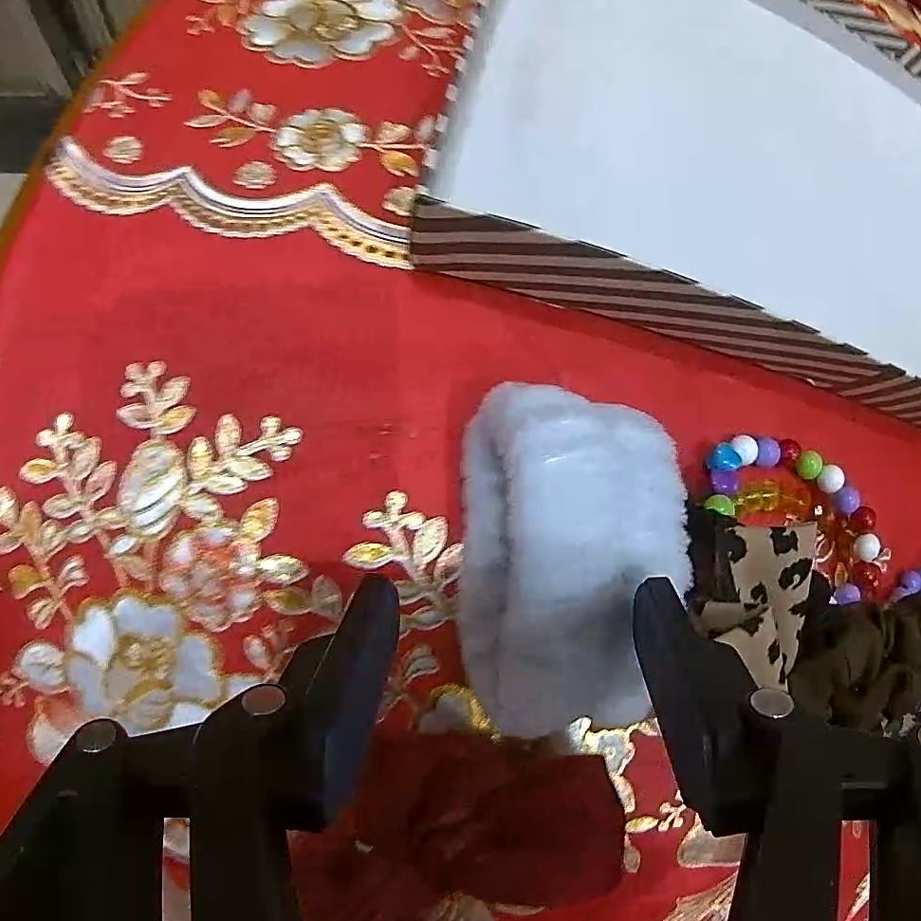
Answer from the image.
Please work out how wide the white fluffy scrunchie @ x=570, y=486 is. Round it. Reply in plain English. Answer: Edge to edge, the white fluffy scrunchie @ x=570, y=486 spans 5 cm.
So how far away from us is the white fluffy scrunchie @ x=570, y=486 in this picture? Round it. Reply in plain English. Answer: The white fluffy scrunchie @ x=570, y=486 is at a depth of 12 cm.
